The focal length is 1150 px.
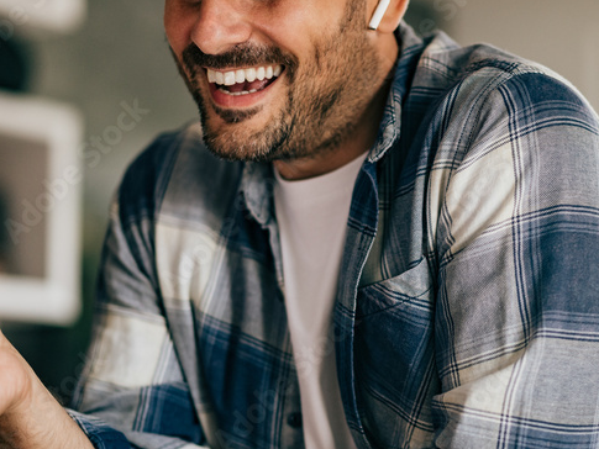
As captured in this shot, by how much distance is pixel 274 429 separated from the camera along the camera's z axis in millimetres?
1308

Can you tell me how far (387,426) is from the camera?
45.9 inches

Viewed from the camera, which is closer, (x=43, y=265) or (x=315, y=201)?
(x=315, y=201)

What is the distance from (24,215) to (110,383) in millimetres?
1871

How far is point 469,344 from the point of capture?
1.02 metres

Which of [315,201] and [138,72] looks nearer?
[315,201]

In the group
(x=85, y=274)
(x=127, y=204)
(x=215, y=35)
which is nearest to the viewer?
(x=215, y=35)

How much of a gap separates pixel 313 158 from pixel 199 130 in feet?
0.64

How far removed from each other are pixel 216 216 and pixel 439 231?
1.28 ft

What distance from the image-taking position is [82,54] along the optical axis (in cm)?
361

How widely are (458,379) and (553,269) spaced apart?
131mm

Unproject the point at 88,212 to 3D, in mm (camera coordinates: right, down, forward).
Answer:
(-651, -36, 3594)

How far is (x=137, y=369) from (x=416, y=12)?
3845mm

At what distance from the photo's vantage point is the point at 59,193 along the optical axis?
3071mm

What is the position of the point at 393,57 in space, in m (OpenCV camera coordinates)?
(0.11, -0.20, 1.38)

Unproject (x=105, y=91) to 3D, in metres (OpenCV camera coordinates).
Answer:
(-0.62, -0.42, 3.69)

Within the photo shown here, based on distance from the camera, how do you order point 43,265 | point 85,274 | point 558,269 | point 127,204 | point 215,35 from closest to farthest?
point 558,269 → point 215,35 → point 127,204 → point 43,265 → point 85,274

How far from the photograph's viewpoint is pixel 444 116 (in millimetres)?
1143

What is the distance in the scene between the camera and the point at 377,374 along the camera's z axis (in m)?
1.16

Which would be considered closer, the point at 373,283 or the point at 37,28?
the point at 373,283

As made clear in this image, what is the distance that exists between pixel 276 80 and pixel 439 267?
306 millimetres

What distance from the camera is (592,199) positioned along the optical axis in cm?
104

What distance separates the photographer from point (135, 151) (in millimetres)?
3792
